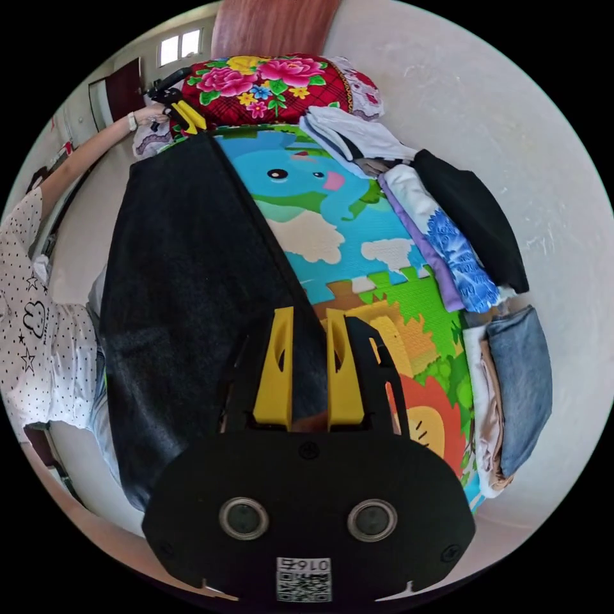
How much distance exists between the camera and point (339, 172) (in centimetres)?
48.0

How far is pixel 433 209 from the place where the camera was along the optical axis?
0.334 m

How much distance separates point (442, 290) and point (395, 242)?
0.174m

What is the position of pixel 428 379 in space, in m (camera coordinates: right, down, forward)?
(0.250, 0.141, 0.316)

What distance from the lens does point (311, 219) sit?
38.7 cm

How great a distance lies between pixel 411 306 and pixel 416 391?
18.2 cm

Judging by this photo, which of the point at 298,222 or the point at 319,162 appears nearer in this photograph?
the point at 298,222

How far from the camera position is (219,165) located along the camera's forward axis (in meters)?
0.384

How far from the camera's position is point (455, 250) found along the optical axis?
303mm

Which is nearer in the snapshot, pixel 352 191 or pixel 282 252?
pixel 282 252

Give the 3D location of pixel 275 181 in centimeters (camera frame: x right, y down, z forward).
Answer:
(-9.5, -36.2, 41.3)

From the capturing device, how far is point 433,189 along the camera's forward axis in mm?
342

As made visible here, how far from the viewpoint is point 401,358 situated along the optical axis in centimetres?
31.8

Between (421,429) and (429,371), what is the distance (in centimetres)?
12.4

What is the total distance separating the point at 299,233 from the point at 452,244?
0.346m

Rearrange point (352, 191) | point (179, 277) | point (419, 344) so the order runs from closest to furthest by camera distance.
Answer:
point (179, 277)
point (419, 344)
point (352, 191)

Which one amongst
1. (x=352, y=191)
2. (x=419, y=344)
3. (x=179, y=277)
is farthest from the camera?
(x=352, y=191)

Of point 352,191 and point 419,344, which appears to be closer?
point 419,344

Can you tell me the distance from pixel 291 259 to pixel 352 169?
1.415 feet

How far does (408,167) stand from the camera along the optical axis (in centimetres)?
37.8

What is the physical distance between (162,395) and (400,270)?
536 mm

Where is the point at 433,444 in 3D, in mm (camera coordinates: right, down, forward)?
(270, 287, 272)

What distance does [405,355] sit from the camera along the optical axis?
32.2 cm
